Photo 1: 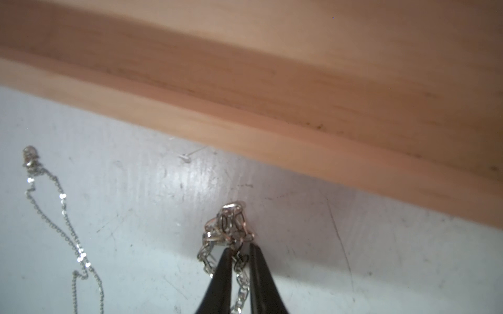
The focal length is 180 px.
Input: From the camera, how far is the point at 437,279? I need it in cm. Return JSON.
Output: {"result_cm": 9.0}
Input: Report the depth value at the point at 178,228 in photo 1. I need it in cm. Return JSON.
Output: {"result_cm": 10.3}
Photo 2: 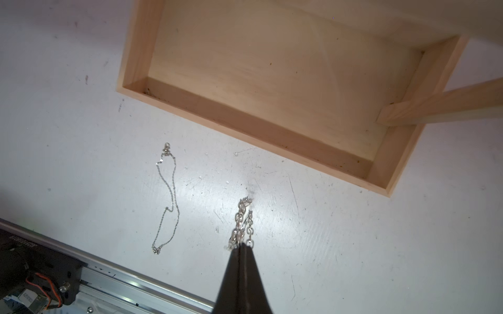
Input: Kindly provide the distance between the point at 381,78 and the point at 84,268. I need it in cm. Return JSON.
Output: {"result_cm": 47.6}
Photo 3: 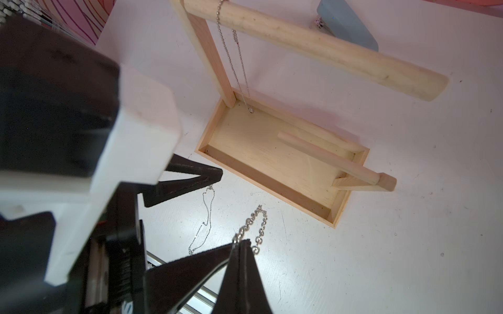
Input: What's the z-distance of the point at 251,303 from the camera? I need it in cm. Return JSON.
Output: {"result_cm": 6.0}
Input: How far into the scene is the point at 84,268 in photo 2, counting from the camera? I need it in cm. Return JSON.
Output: {"result_cm": 27.6}
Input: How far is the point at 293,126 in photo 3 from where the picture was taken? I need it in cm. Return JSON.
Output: {"result_cm": 38.5}
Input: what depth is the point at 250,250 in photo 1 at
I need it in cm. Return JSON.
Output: {"result_cm": 9.1}
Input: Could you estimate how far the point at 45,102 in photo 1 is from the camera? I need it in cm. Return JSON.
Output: {"result_cm": 9.1}
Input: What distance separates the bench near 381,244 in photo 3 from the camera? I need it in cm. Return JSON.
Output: {"result_cm": 33.6}
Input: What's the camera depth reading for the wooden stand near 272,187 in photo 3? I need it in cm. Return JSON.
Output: {"result_cm": 37.4}
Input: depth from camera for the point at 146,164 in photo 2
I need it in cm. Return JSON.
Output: {"result_cm": 24.2}
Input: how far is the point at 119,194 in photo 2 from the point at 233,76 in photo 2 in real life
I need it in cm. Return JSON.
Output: {"result_cm": 22.3}
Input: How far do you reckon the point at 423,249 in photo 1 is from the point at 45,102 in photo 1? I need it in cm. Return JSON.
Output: {"result_cm": 20.4}
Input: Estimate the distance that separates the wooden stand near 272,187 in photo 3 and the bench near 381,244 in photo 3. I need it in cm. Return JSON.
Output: {"result_cm": 22.6}
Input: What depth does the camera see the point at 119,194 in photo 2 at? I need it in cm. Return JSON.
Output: {"result_cm": 25.4}
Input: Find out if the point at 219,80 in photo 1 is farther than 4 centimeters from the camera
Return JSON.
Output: {"result": true}
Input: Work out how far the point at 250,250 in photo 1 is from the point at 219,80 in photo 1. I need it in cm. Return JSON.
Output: {"result_cm": 7.9}
